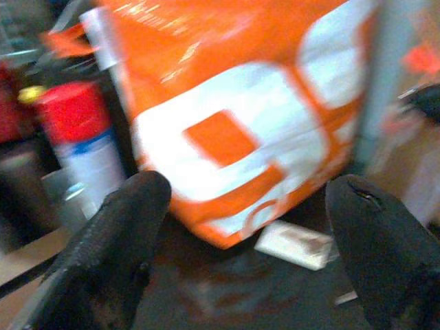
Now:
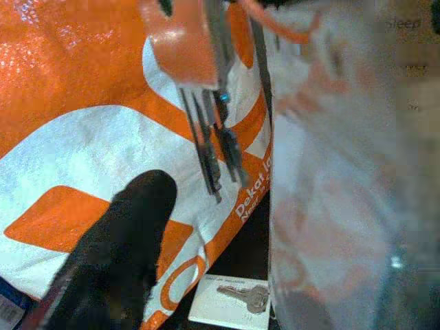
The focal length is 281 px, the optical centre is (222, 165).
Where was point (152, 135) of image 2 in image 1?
[286, 95]
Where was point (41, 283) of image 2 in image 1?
[182, 177]
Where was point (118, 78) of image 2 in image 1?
[285, 49]
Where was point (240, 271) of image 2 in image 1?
[300, 227]
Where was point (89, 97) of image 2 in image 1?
[265, 56]
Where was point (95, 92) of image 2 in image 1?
[269, 54]
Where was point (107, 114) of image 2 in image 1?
[269, 71]
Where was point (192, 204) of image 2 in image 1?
[289, 159]
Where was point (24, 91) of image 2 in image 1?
[234, 42]
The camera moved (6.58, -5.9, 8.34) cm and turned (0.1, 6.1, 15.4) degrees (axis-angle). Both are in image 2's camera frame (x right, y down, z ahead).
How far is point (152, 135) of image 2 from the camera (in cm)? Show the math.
Match in image 1: (286, 95)
Lens distortion: small
With the camera's turn undone = (286, 95) rotated by (-0.1, -6.1, -15.4) degrees = (235, 86)
Disparity in x = 235 - 152 = 83 px
Pixels from centre = 235 - 222 = 13 px
Depth = (focal length · move right - pixels from centre · move ahead) / disparity = (281 · 6.58 - 13 · 8.34) / 83 = (1848.98 - 108.42) / 83 = 1740.56 / 83 = 21.0 cm
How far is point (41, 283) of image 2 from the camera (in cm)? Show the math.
Match in image 1: (182, 177)
Lens distortion: small
With the camera's turn undone = (182, 177) rotated by (-0.1, -6.1, -15.4) degrees = (156, 192)
Disparity in x = 156 - 41 = 115 px
Pixels from centre = 156 - 222 = -66 px
Depth = (focal length · move right - pixels from centre · move ahead) / disparity = (281 · 6.58 - (-66) · 8.34) / 115 = (1848.98 - (-550.44)) / 115 = 2399.42 / 115 = 20.9 cm
